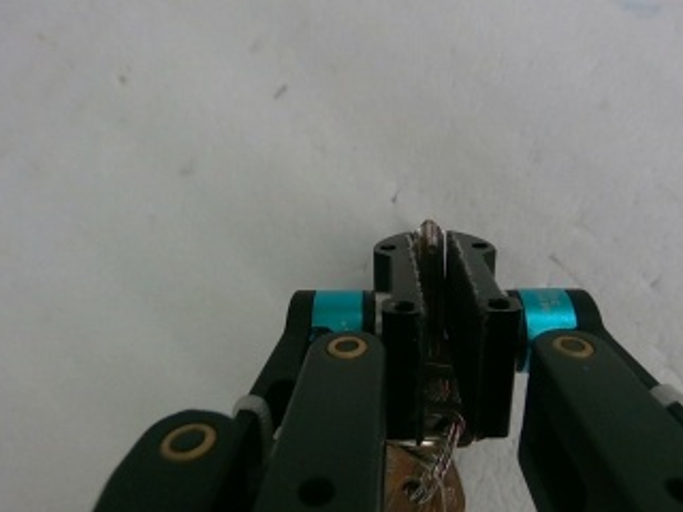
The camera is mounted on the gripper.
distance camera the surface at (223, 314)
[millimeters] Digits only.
125
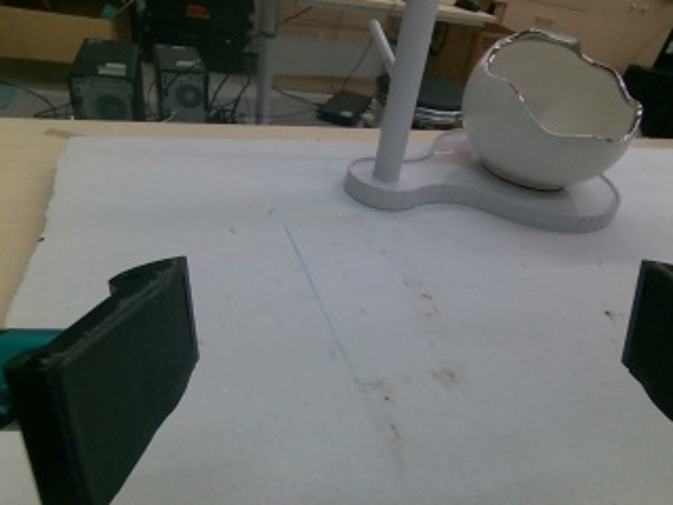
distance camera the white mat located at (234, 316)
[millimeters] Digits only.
227
